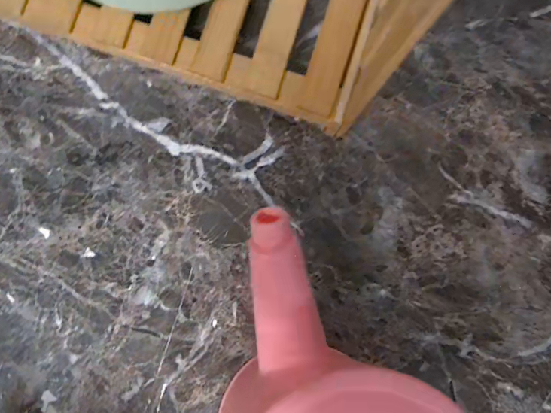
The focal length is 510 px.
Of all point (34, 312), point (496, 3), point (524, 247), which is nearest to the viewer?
point (34, 312)

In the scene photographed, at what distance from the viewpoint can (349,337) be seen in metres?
0.298

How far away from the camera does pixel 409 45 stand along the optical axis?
8.12 inches

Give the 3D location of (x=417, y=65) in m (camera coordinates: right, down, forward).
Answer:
(0.082, -0.079, 0.330)

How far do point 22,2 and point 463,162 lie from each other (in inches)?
10.76

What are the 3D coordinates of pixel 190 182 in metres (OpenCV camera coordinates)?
(-0.053, -0.013, 0.298)

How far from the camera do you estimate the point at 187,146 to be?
0.301m

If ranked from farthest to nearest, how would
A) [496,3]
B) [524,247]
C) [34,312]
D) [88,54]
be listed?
[496,3]
[524,247]
[88,54]
[34,312]

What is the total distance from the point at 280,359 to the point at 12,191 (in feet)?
0.610

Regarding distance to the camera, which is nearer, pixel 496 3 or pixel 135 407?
pixel 135 407

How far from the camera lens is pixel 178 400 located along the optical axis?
0.278 meters

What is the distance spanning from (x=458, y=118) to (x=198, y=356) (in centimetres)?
20.3

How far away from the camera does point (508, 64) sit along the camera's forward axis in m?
0.338

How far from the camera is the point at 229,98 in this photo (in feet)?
1.018

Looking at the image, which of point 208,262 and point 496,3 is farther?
point 496,3

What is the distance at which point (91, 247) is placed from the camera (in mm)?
284

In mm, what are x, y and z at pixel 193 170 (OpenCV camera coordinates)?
(-51, -19, 300)

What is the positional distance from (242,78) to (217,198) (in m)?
0.066

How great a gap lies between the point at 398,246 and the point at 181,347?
0.138m

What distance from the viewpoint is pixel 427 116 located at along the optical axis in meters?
0.326

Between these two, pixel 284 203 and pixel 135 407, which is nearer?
pixel 135 407

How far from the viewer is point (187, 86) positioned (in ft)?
1.008
